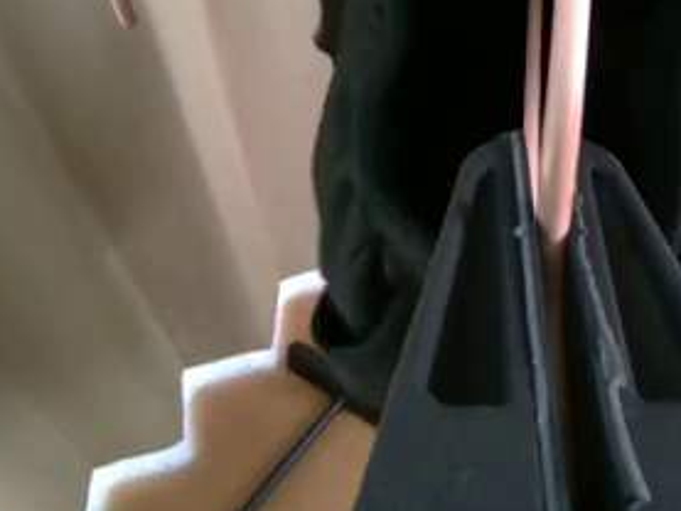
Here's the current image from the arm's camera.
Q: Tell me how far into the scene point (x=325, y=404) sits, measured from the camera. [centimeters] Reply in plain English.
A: In camera coordinates, point (x=325, y=404) has a depth of 123.1 cm.
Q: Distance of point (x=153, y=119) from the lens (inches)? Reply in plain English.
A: Point (x=153, y=119) appears at a camera distance of 33.5 in.
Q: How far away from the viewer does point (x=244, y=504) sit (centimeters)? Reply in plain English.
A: The range from the camera to point (x=244, y=504) is 115.1 cm.
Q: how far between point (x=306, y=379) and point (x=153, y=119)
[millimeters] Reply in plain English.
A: The 3D distance between point (x=306, y=379) and point (x=153, y=119) comes to 543 mm.
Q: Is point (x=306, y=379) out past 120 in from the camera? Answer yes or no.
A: no
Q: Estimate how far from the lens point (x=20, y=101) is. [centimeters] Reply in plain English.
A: Looking through the camera, point (x=20, y=101) is about 73.4 cm away.
